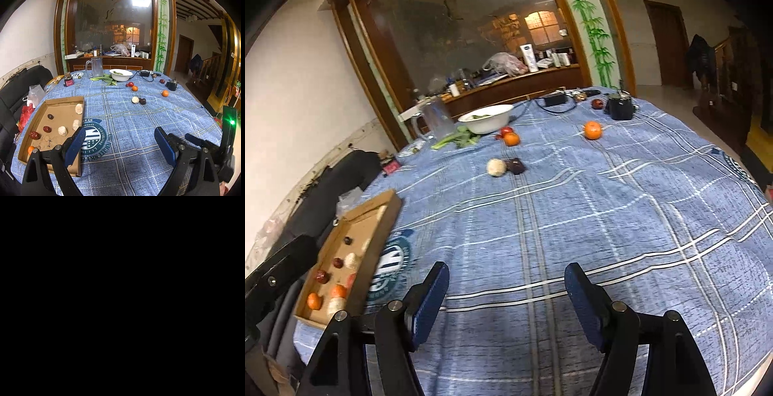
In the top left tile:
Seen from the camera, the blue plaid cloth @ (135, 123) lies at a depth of twelve inches.
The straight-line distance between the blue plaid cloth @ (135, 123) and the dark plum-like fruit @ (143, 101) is five inches.
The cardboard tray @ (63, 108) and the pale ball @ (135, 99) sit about twelve inches from each other.
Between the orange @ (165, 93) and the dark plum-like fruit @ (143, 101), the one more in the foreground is the dark plum-like fruit.
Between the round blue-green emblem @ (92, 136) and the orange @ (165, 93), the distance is sixteen inches.
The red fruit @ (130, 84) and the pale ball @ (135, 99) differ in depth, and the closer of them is the pale ball.
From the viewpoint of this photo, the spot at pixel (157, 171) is six inches away.
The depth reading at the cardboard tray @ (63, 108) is thirteen inches.
